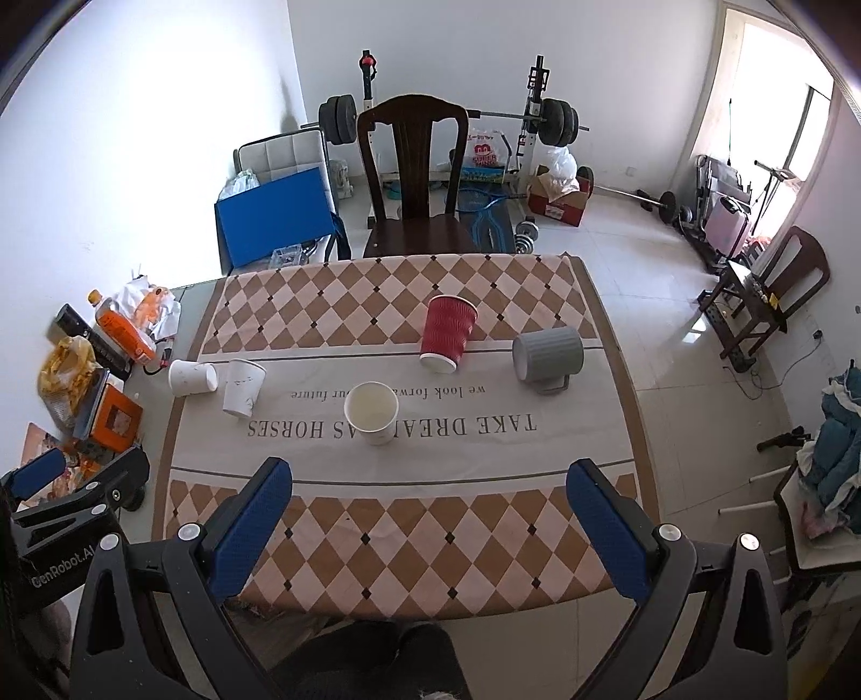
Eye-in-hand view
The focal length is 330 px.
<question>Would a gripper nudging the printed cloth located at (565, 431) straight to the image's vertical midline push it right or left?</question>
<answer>left</answer>
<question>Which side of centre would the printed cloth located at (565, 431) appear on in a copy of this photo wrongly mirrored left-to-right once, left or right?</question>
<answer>left</answer>
